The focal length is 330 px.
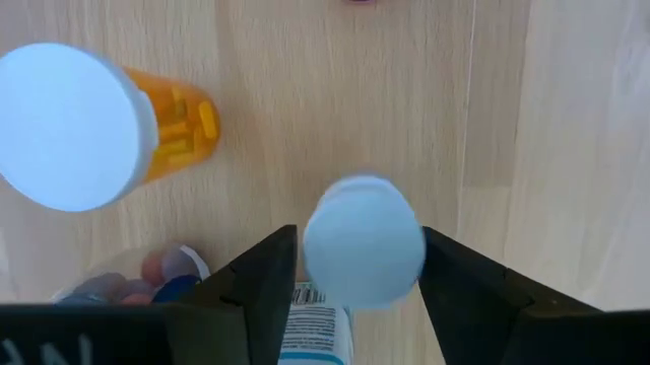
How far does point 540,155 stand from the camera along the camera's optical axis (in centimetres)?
19.2

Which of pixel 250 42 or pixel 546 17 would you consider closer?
pixel 250 42

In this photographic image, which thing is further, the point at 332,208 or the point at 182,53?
the point at 182,53

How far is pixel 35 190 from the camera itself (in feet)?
0.313

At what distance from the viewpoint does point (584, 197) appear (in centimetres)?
19.5

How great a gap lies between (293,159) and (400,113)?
0.055 meters

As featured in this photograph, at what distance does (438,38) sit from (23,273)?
30.3cm

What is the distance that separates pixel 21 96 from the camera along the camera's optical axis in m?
0.088

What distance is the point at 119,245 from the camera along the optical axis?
173 millimetres

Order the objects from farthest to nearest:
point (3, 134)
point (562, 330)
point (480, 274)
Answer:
point (3, 134) → point (480, 274) → point (562, 330)

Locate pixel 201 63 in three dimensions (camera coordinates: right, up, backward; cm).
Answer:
(-5.8, 5.7, -15.1)

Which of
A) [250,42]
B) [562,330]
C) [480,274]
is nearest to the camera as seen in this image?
[562,330]

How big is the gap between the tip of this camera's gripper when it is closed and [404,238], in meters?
0.019

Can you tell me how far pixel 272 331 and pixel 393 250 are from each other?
4.1cm

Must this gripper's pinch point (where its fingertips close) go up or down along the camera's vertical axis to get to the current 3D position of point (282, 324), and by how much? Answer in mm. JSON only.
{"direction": "down", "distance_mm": 17}

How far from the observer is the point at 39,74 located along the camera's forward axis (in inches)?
3.43

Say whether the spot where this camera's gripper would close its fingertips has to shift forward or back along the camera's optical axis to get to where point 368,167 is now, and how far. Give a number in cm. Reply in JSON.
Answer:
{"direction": "forward", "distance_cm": 4.6}

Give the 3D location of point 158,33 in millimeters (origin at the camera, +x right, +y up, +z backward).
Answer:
(-78, 70, -150)

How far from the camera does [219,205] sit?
0.542ft

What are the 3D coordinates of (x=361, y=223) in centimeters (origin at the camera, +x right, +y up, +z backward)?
(1.0, -1.2, -10.0)

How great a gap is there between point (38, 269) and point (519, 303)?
293 millimetres

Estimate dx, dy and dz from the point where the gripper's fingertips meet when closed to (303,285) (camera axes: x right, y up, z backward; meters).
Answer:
(-0.022, -0.030, -0.053)

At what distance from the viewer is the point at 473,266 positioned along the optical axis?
0.246ft

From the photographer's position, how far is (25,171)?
9.4 centimetres

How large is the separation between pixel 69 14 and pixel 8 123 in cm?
9.0

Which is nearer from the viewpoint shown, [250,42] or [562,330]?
[562,330]
